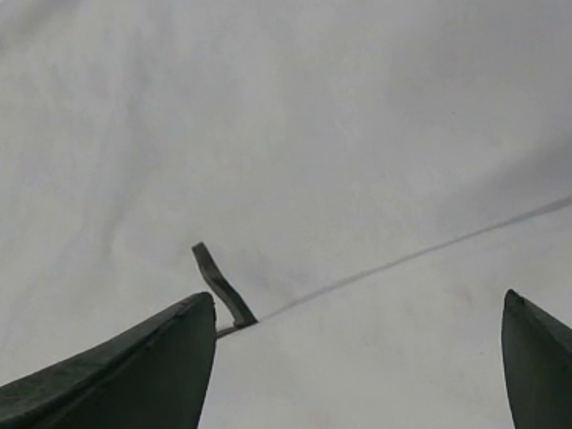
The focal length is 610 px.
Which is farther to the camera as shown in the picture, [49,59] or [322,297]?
[49,59]

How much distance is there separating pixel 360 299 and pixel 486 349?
55mm

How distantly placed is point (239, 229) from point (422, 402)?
0.353 ft

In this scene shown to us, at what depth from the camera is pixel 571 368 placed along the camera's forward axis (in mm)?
89

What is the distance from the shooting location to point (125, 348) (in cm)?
10.9

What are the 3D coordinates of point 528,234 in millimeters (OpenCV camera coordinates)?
(91, 7, 217)

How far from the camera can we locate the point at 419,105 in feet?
0.73

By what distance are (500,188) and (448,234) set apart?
0.089 ft

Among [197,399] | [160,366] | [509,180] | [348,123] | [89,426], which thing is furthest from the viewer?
[348,123]

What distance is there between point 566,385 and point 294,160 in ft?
0.56

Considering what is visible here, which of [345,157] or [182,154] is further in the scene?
[182,154]

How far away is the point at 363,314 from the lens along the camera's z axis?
25.2 cm

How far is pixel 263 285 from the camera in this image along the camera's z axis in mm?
268

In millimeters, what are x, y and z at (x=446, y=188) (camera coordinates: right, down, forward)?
(61, -10, 226)

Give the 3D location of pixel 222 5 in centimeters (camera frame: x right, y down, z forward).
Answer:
(-2.4, -8.2, 24.6)

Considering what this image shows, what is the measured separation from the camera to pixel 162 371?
0.381 ft

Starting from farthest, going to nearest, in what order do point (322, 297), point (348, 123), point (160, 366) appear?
point (322, 297) > point (348, 123) > point (160, 366)

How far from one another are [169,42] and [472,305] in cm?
16.3

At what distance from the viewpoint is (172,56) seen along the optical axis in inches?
10.24

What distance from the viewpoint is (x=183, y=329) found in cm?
12.9

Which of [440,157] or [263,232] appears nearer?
[440,157]

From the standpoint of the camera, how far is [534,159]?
0.21 metres

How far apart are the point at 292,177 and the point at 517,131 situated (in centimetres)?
9.1
